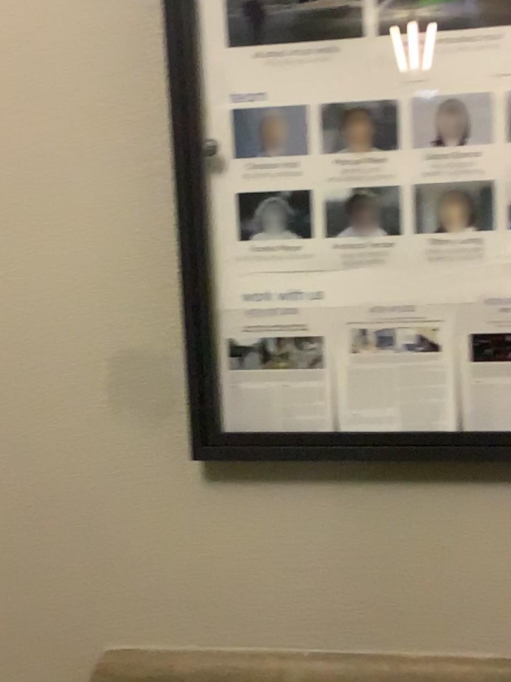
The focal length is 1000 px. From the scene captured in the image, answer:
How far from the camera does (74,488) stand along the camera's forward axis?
6.41ft

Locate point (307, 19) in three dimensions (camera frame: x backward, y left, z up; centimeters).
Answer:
(-171, -9, 55)

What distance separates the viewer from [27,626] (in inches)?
79.6

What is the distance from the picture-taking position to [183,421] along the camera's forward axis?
1.88 m

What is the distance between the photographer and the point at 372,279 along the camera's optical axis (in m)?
1.76

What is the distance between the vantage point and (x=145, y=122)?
181cm

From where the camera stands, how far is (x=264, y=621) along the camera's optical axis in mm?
1911

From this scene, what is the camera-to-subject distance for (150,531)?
193 centimetres

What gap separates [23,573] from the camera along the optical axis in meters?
2.00

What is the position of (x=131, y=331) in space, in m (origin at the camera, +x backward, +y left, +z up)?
(-1.88, 0.23, 0.02)

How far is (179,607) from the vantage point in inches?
76.5

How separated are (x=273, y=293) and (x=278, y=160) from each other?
0.78 feet

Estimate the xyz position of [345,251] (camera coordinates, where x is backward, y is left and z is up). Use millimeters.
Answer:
(-1762, -158, 158)

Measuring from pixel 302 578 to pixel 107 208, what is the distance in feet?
2.54
